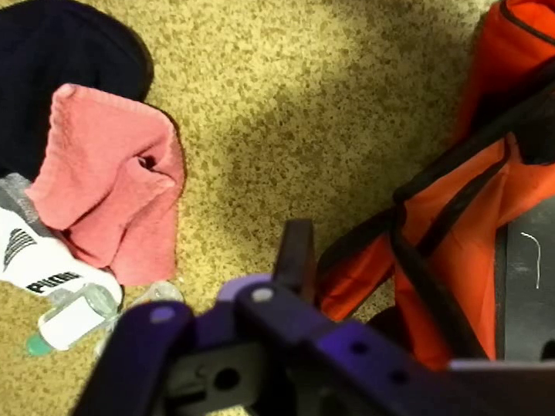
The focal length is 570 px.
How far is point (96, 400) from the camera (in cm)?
8.5
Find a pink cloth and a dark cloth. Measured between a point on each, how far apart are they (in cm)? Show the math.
Pink cloth: pixel (103, 191), depth ≈ 46.8 cm
Dark cloth: pixel (45, 44), depth ≈ 43.9 cm
Offset across the image ≈ 11.9 cm
Depth offset = 46.8 - 43.9 = 2.9 cm
Total distance = √(offset across the image² + depth offset²) = √(11.9² + 2.9²) = 12.2 cm
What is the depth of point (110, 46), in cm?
45.8
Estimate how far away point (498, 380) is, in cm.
9.4
